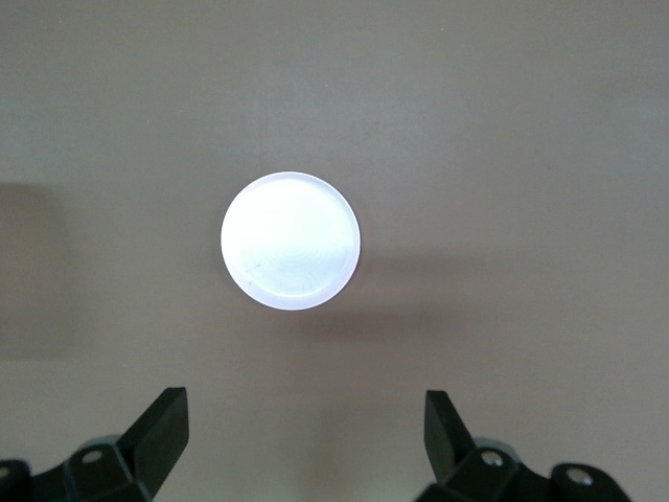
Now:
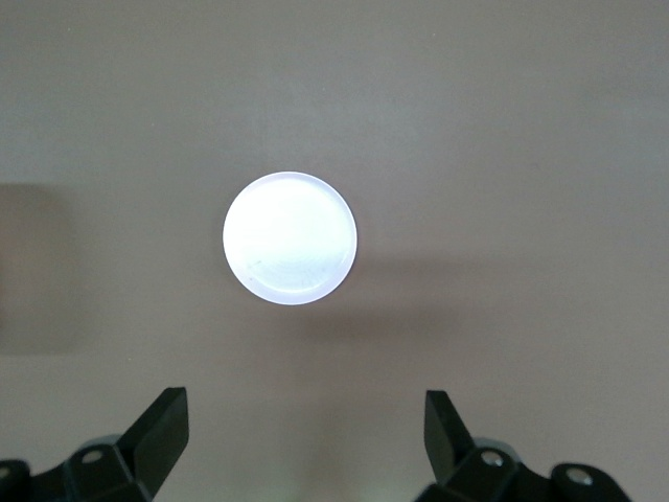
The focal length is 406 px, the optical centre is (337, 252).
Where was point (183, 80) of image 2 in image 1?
[179, 75]
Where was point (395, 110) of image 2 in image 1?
[400, 108]
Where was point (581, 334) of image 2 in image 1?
[591, 340]
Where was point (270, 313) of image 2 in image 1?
[269, 317]
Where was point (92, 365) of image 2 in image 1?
[85, 371]
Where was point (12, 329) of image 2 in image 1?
[1, 334]
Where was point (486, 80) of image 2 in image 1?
[495, 76]
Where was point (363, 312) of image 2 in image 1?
[366, 317]
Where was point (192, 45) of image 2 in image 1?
[189, 39]
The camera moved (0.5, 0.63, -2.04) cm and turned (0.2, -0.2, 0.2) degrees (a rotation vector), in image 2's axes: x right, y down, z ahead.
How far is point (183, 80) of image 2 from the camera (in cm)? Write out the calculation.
Same point in image 1: (179, 75)
Lens distortion: small
With the camera's turn undone = (179, 75) rotated by (-0.2, 0.2, -0.2) degrees = (180, 77)
Parallax in x = 180 - 183 = -3 px, too small to triangulate
Depth: about 54.5 cm
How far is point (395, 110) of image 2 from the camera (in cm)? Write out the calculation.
Same point in image 1: (400, 108)
Lens distortion: small
With the camera's turn undone = (400, 108) rotated by (-0.2, 0.2, -0.2) degrees = (401, 109)
Parallax in x = 401 - 395 = 6 px, too small to triangulate
Depth: about 54.4 cm
